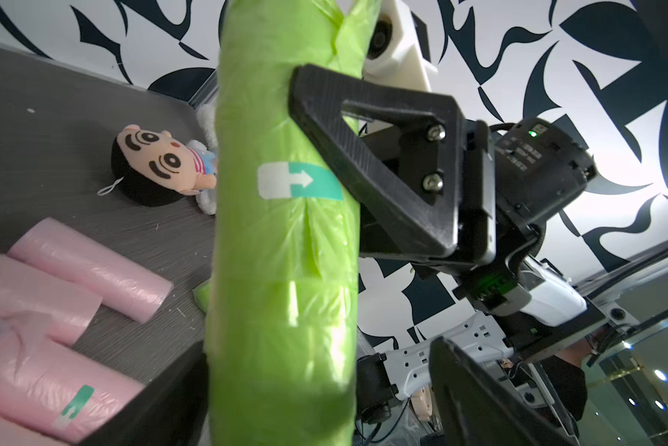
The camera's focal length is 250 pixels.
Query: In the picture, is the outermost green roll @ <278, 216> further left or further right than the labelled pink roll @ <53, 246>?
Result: right
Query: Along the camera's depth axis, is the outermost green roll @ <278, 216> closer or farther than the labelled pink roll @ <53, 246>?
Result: closer
